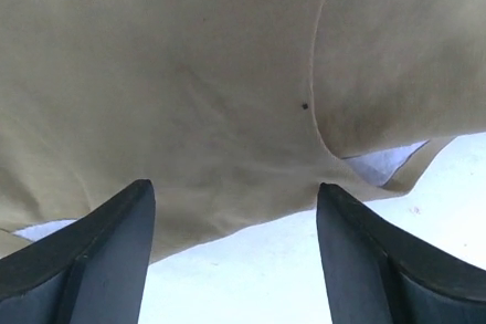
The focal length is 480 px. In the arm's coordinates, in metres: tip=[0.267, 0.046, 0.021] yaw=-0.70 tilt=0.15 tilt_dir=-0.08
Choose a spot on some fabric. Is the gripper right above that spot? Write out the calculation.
Fabric: pixel (70, 31)
Where the gripper would land: (229, 155)
Gap right in the picture ≈ -0.042 m
Gap up in the picture ≈ 0.045 m
Picture right, in the arm's axes = (cos(yaw), sin(yaw)) = (cos(-0.70), sin(-0.70)) = (0.765, -0.644)
Picture up, in the arm's axes = (-sin(yaw), cos(yaw)) = (0.644, 0.765)
Move = gap right · picture right + gap up · picture up = -0.042 · (0.765, -0.644) + 0.045 · (0.644, 0.765) = (-0.003, 0.061) m
Goal = tip + move = (0.267, 0.046) + (-0.003, 0.061) = (0.264, 0.107) m
Length of the move = √((-0.003)² + 0.061²) = 0.061 m
Lined up (within 0.02 m)? 0.061 ≥ 0.02, so no
